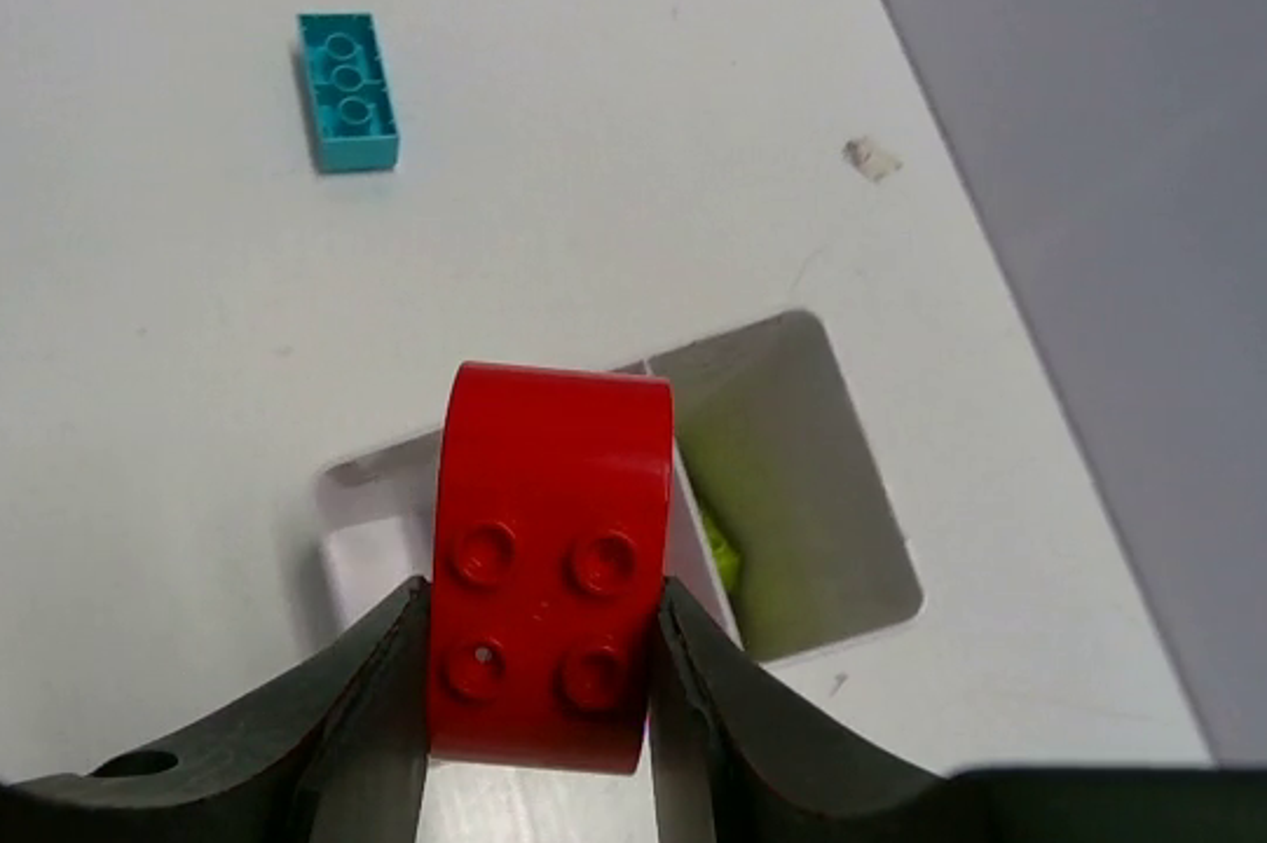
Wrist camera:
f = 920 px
<question>If this photo were placed immediately to the right of another photo, would the blue lego @ x=338, y=55 be closer to the join than to this photo's outer edge?</question>
<answer>yes</answer>
<question>If this image were rotated a full 360 degrees, on which side of the blue lego @ x=338, y=55 would the red lego @ x=551, y=511 be, left or right?</question>
<answer>right</answer>
